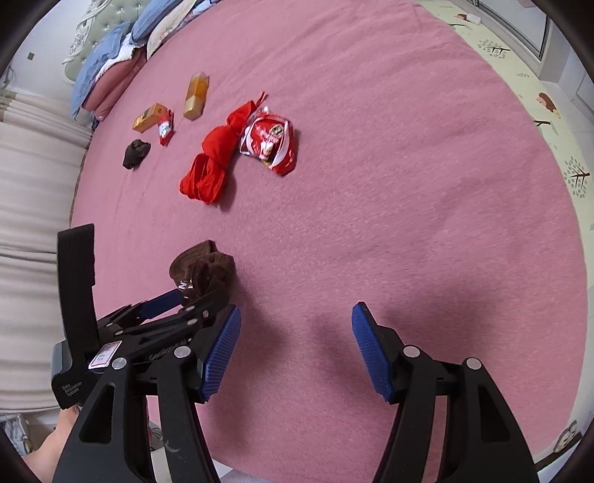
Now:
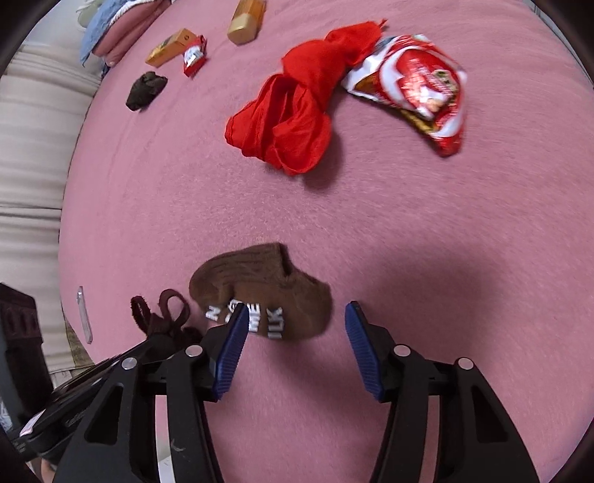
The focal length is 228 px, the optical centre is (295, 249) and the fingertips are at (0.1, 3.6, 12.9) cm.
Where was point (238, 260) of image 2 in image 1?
[192, 251]
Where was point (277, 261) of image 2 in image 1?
[208, 247]
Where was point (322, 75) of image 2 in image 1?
[220, 149]
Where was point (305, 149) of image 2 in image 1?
[210, 191]
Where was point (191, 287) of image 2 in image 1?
[170, 271]
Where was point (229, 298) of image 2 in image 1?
[190, 275]
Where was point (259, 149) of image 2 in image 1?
[194, 195]
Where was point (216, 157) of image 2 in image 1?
[183, 201]
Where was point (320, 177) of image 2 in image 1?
[227, 203]
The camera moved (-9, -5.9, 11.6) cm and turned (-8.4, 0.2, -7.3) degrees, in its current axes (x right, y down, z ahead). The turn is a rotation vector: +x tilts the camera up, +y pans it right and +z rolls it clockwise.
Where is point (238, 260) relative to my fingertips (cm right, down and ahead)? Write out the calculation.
In image 1: (192, 251)
Lens distortion: small
Without the rotation = (192, 251) rotated by (8.4, -0.2, 7.3) degrees = (192, 204)
Shift in y = 204 - 260 = -56 px
Pixels from centre = 204 - 249 = -45 px
Depth = (focal length * move down - pixels from centre * move ahead) / shift = (228 * (-5.9) - (-45) * 11.6) / (-56) = (-1345.2 - (-522)) / (-56) = -823.2 / (-56) = 14.7 cm
Right of the camera = (x - centre x) * depth / focal length = (238 - 295) * 14.7 / 228 = -3.7 cm
Down from the camera = (y - centre y) * depth / focal length = (260 - 249) * 14.7 / 228 = 0.7 cm
Offset = (right, down, depth) - fingertips = (-3.7, 0.7, 14.7) - (0.1, 3.6, 12.9) = (-3.8, -2.9, 1.8) cm
Between the fingers? no
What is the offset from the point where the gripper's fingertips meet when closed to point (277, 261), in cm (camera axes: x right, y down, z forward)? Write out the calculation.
In image 1: (208, 247)
Lens distortion: too large to triangulate
Depth: about 13.8 cm
Right of the camera = (x - centre x) * depth / focal length = (277 - 295) * 13.8 / 228 = -1.1 cm
Down from the camera = (y - centre y) * depth / focal length = (261 - 249) * 13.8 / 228 = 0.7 cm
Offset = (right, down, depth) - fingertips = (-1.1, 0.7, 13.8) - (0.1, 3.6, 12.9) = (-1.2, -2.9, 0.9) cm
Between the fingers? no
